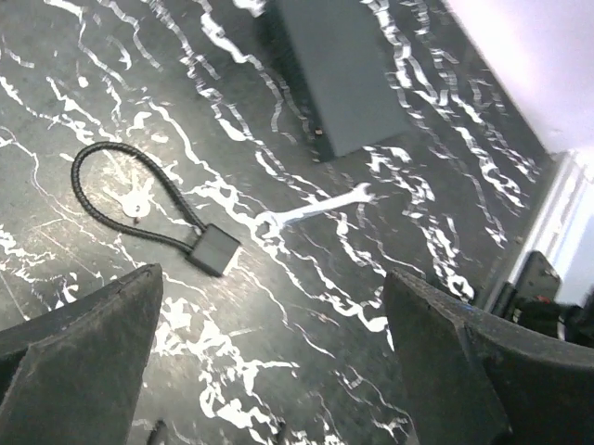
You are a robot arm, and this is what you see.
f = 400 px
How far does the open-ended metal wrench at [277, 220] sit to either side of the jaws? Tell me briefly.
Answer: My estimate is 0.3 centimeters to the right.
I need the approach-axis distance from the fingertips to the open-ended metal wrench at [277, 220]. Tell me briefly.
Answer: Around 15.5 centimeters forward.
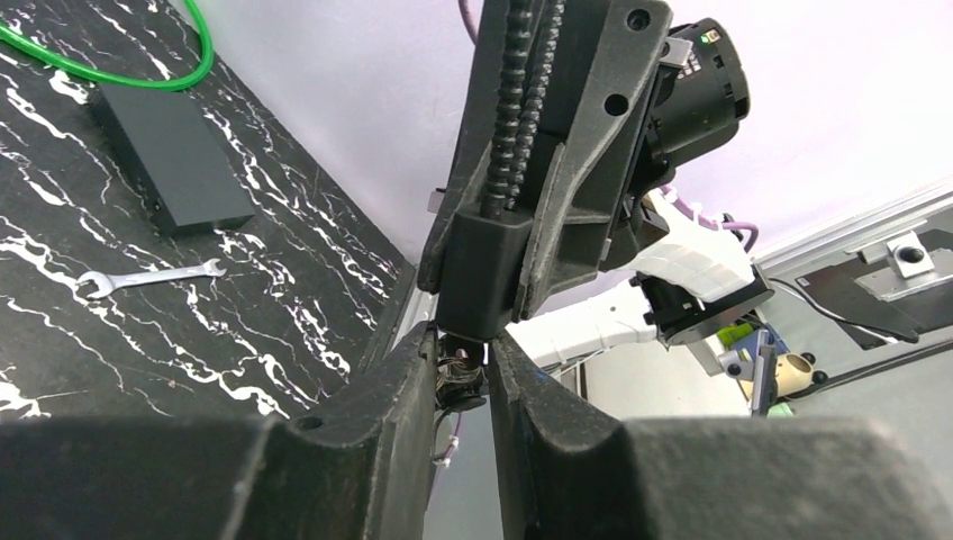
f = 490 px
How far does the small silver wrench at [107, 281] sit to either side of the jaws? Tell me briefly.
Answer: My estimate is 30.3 centimeters to the left.
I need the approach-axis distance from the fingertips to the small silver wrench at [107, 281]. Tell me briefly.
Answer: Around 17.4 centimeters forward.
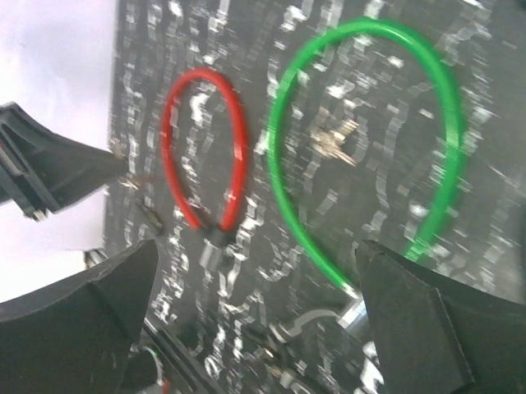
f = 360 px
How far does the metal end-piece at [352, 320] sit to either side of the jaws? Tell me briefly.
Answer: My estimate is 7.9 centimeters to the right.
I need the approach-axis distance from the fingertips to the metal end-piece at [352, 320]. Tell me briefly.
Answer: Around 3.3 centimeters forward.
